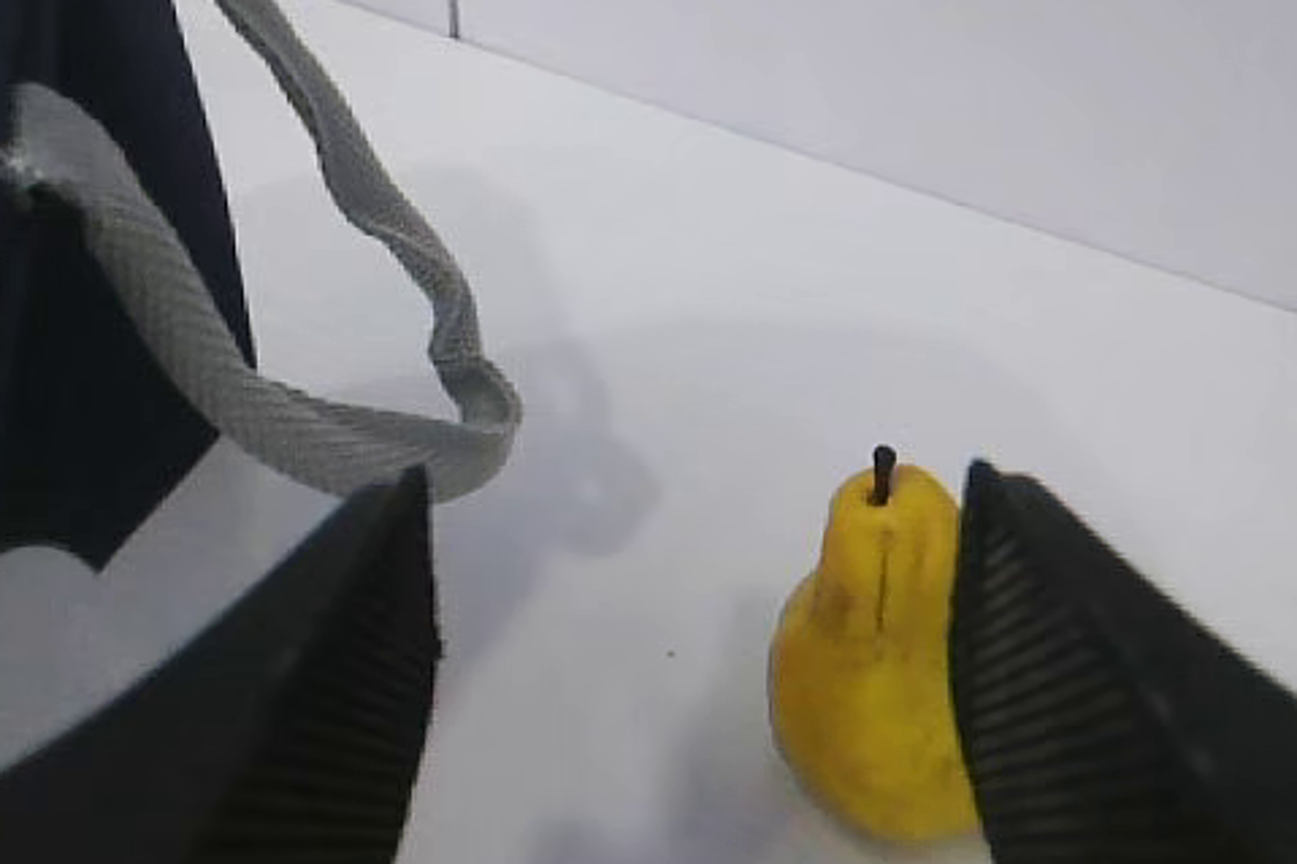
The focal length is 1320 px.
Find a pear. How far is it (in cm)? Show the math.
Position in the image: (875, 645)
Edge pixels: (855, 477), (880, 842)
Apparent size = √((880 − 855)² + (842 − 477)²) = 366 px
Real size ≈ 8.1 cm
Distance = focal length × real size ÷ apparent size = 1320 × 8.1 ÷ 366 = 29.2 cm
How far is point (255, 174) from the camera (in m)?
0.555
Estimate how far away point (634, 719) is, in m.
0.328
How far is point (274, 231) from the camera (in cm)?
51.8
